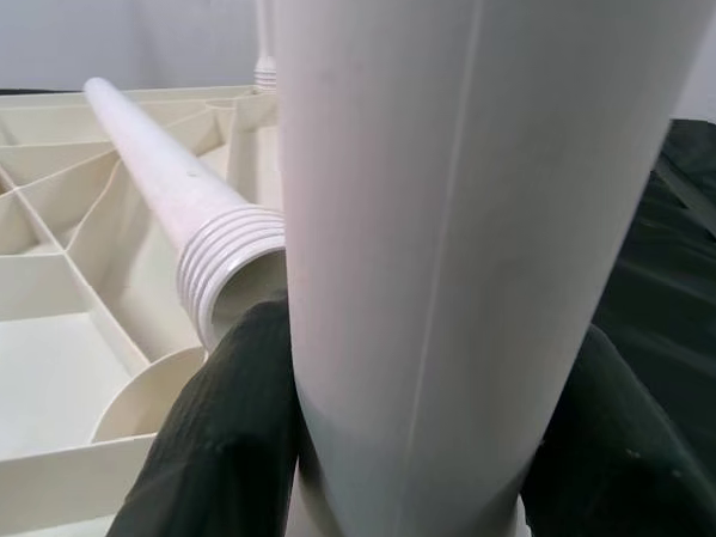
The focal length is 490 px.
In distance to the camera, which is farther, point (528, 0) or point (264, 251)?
point (264, 251)

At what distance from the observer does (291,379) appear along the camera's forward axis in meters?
0.06

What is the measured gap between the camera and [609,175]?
1.92 inches

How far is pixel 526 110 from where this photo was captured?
46 mm

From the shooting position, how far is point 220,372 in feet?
0.20

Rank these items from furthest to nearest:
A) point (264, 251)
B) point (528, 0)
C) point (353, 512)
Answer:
point (264, 251) > point (353, 512) > point (528, 0)

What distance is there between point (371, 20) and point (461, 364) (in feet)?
0.12

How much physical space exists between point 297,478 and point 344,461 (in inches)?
0.50

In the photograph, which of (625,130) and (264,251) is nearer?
(625,130)

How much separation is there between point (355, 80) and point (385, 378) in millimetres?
32

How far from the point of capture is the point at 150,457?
5.7 centimetres

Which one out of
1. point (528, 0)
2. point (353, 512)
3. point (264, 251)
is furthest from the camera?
point (264, 251)

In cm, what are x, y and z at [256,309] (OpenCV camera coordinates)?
(-1.5, 0.6, 6.9)

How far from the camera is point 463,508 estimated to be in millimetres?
61

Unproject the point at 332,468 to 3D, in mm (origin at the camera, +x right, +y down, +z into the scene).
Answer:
(-3, 26, 63)

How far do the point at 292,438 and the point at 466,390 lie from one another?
0.02 meters

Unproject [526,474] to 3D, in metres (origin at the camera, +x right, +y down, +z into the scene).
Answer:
(0.023, 0.028, 0.065)

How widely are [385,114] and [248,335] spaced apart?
35 millimetres

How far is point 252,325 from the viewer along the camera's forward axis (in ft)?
0.22

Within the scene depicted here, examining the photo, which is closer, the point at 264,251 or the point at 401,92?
the point at 401,92

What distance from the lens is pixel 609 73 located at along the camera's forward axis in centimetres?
4.3

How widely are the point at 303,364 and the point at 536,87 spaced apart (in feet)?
0.13

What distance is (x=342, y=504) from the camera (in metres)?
0.07
